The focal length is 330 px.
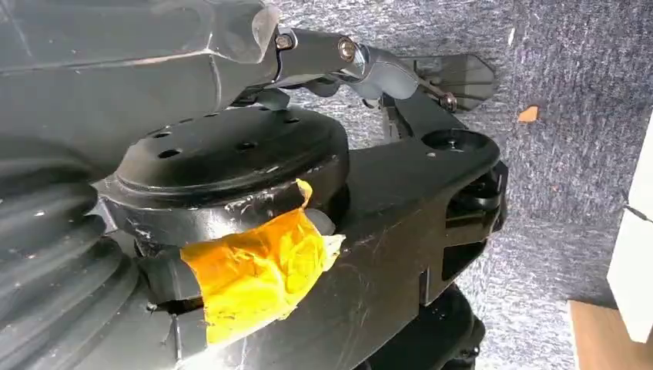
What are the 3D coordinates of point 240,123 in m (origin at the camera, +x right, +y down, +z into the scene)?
(-0.042, -0.030, 0.149)

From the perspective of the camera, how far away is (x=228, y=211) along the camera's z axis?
0.363ft

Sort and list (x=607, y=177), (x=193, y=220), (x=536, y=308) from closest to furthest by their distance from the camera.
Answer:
(x=193, y=220)
(x=607, y=177)
(x=536, y=308)

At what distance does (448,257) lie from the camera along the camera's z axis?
20.7 cm

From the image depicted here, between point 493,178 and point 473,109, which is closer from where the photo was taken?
point 493,178

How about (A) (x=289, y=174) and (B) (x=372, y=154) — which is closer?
(A) (x=289, y=174)

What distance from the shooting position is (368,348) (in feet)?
0.591

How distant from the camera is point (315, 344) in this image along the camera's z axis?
15.2cm

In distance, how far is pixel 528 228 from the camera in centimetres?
57.0

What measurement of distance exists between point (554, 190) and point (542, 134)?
0.098 metres

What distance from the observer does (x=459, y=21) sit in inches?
18.61

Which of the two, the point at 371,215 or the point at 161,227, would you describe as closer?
the point at 161,227

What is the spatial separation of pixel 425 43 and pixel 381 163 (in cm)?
38.3

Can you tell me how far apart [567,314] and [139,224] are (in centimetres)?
74.6

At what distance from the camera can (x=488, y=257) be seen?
2.069 feet

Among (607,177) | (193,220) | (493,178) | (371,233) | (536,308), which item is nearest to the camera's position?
(193,220)

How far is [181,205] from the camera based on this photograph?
0.360 ft

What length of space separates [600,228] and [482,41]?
34.9cm

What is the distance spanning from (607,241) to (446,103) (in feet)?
1.339

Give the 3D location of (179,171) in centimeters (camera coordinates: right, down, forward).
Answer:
(-5.6, -0.7, 11.9)

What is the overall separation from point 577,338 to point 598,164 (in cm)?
28.4

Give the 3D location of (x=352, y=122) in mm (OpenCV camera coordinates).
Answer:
(33, -127, 617)

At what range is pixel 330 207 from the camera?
14.2 centimetres
